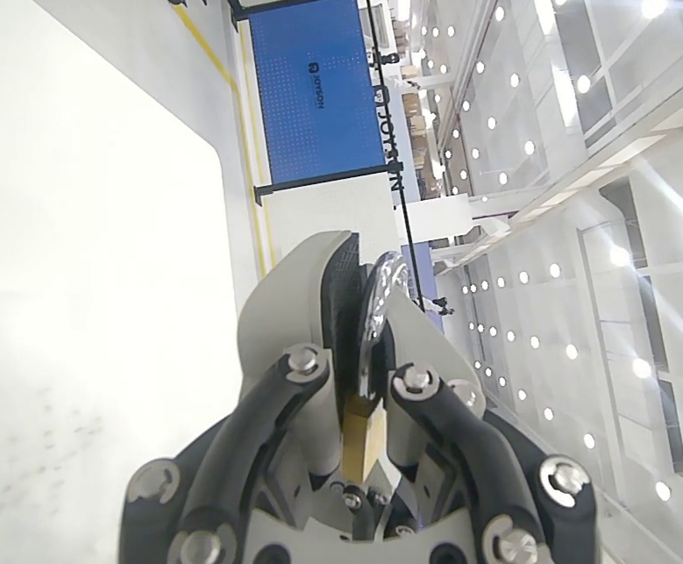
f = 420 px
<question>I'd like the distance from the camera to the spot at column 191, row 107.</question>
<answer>Somewhere near 230.8 cm.</answer>
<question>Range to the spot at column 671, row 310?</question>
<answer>Around 589.3 cm.</answer>
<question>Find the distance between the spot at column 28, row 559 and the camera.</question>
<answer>Approximately 27.7 cm.</answer>
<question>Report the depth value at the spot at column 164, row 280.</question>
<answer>It's about 49.7 cm away.</answer>
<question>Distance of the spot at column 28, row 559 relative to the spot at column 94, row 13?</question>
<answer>I get 185.5 cm.</answer>
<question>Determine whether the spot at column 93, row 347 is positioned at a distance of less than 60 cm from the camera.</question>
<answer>Yes</answer>
